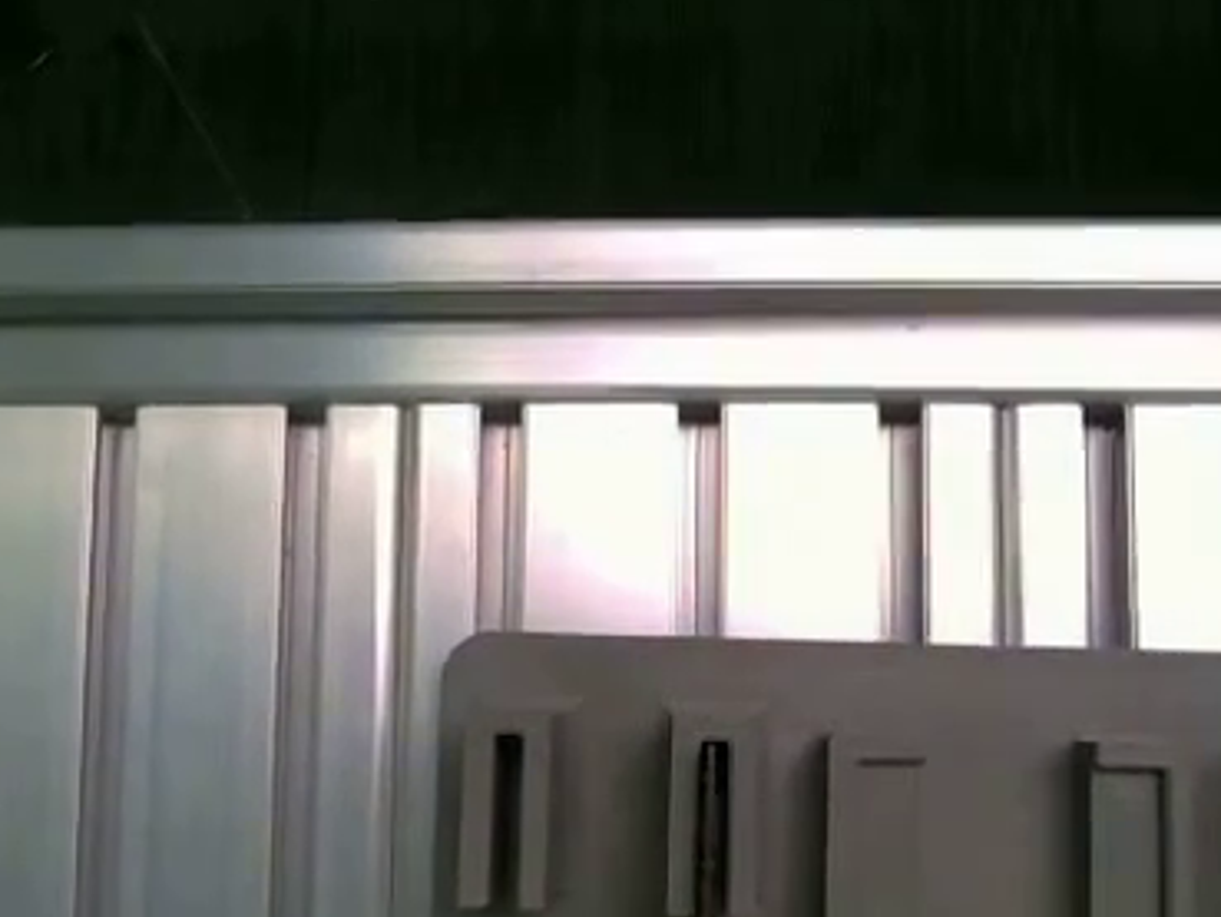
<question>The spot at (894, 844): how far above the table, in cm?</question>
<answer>Approximately 1.5 cm.</answer>
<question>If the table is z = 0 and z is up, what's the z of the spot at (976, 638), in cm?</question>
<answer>Approximately 0.0 cm.</answer>
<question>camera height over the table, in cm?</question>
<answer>Approximately 25.6 cm.</answer>
